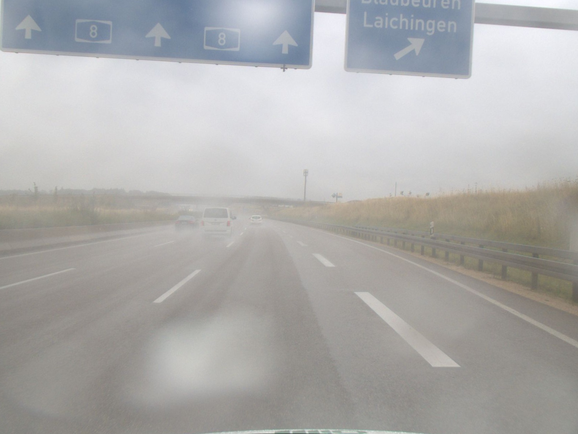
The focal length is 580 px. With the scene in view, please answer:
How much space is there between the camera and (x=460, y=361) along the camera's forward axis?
6.22m

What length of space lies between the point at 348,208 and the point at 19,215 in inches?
635

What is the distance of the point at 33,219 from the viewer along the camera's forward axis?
27131mm

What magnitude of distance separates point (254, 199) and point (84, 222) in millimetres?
19535

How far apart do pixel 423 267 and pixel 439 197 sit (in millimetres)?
2087

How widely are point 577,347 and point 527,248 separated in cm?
1817

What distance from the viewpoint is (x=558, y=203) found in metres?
26.5

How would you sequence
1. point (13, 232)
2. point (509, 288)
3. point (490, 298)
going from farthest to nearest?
point (13, 232), point (509, 288), point (490, 298)

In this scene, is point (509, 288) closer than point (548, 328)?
No

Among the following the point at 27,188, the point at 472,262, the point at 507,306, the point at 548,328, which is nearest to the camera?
the point at 548,328

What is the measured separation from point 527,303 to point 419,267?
24.5 ft

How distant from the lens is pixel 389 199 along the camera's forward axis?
59.2ft

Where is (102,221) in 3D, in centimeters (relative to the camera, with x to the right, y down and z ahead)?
(-1166, 24, 3644)

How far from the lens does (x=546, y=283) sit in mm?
14382

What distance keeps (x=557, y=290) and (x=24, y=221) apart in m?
22.0

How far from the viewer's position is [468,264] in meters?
19.5

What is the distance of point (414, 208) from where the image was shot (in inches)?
702

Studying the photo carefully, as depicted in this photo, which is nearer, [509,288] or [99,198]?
[509,288]

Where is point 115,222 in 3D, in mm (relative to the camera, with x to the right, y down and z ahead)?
(-12063, 389, 40555)

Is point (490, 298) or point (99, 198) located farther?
point (99, 198)

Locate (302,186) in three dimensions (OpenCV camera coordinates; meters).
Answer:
(0.42, -0.91, 17.91)

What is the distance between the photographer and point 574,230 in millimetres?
20052

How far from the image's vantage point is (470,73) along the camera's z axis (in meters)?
17.5
